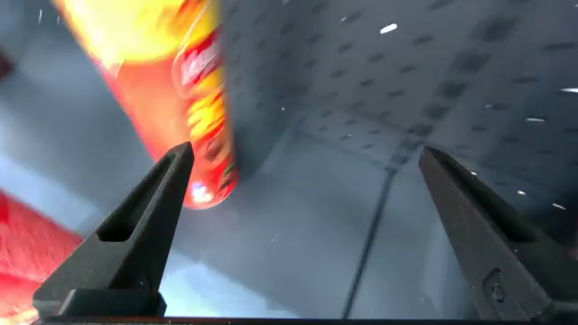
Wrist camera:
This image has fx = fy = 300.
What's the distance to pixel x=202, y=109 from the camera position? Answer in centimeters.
That's 17.6 centimeters.

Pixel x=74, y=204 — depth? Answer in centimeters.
Roughly 29.3 centimeters.

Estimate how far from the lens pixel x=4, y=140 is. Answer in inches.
It's roughly 13.2 inches from the lens.

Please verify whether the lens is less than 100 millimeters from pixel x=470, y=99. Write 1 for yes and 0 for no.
0

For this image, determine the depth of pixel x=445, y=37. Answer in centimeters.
20.8 centimeters from the camera.

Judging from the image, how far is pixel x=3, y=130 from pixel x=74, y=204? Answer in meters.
Just about 0.154 meters.

